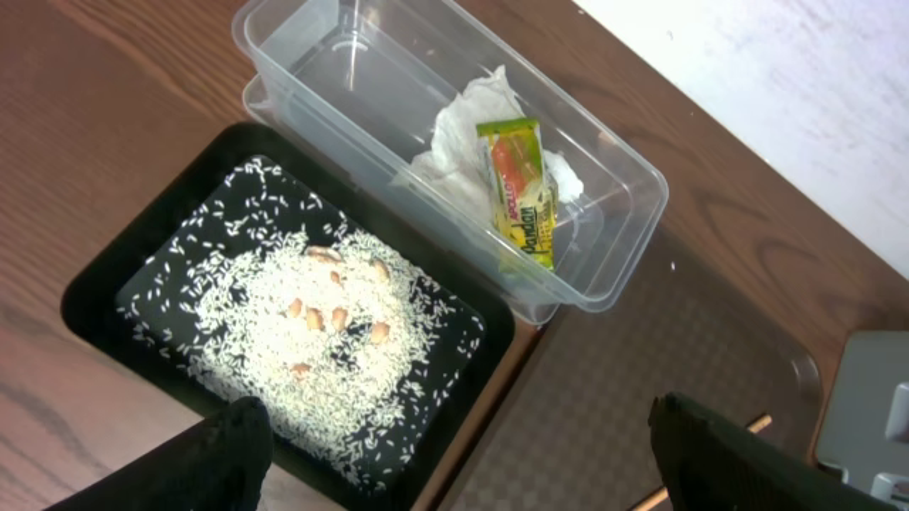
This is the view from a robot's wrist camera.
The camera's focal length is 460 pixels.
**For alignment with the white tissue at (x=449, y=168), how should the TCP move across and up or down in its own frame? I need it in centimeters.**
left 0.8 centimeters, then down 3.6 centimeters

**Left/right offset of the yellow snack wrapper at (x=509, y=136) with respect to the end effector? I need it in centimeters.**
right 4.3 centimeters

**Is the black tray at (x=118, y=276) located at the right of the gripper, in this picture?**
no

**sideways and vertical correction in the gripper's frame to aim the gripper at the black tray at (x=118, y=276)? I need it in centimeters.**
left 24.5 centimeters, then down 8.6 centimeters

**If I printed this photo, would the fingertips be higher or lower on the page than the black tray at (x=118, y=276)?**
lower

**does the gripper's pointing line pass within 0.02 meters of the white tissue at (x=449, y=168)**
no

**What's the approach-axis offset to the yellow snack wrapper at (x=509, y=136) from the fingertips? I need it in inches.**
12.8 inches

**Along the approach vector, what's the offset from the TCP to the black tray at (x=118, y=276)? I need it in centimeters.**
21.8 centimeters

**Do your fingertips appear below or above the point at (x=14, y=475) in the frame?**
above

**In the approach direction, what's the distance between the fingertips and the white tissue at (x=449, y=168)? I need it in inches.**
12.8 inches

